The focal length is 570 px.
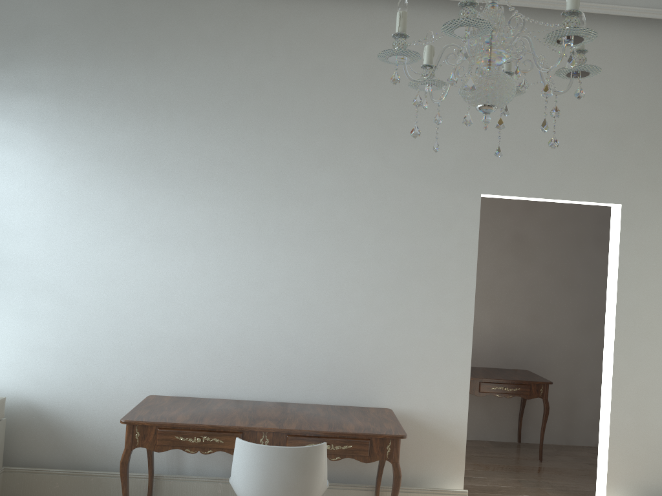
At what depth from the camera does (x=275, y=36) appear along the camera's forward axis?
355 cm

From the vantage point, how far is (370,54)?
3573 mm

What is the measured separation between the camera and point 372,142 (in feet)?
11.7

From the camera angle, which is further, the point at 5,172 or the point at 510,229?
the point at 510,229

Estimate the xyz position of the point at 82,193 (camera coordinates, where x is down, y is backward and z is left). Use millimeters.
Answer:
(-331, -3469, 1504)

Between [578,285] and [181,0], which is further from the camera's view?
[578,285]

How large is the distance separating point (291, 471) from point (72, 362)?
67.8 inches

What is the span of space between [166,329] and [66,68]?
170 centimetres

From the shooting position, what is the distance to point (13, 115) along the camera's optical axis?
136 inches

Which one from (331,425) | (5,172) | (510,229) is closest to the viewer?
(331,425)

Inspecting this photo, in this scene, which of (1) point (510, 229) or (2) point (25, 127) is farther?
(1) point (510, 229)

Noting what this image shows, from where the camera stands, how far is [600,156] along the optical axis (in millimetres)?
3629

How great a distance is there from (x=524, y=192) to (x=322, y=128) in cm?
133

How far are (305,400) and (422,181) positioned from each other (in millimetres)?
1531

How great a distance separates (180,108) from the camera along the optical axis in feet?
11.5

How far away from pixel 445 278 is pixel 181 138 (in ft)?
6.02

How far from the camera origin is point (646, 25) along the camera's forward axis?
12.0 ft

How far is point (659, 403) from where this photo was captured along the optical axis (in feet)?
11.8

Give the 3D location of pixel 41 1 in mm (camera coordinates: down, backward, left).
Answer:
(-1500, -3486, 1763)

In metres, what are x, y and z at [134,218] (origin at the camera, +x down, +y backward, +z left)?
(-0.18, -3.48, 1.19)

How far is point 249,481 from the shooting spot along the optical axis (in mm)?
2481

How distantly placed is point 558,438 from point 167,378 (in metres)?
3.65

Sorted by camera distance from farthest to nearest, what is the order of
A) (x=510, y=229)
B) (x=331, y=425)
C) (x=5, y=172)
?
(x=510, y=229) > (x=5, y=172) > (x=331, y=425)
